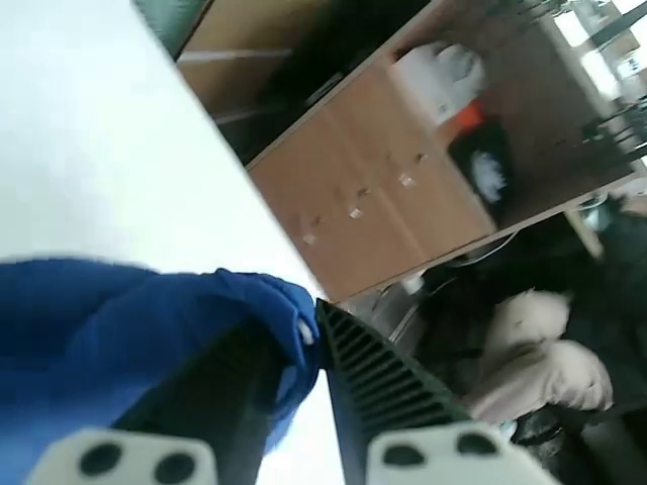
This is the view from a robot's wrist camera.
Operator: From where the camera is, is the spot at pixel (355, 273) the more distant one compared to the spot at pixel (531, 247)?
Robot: no
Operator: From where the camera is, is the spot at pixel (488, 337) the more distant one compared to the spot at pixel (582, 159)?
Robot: yes
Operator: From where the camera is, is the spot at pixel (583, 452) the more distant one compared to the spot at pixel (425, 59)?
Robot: yes
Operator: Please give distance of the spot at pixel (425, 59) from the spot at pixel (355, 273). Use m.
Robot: 0.57 m
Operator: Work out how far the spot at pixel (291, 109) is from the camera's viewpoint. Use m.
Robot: 1.70 m
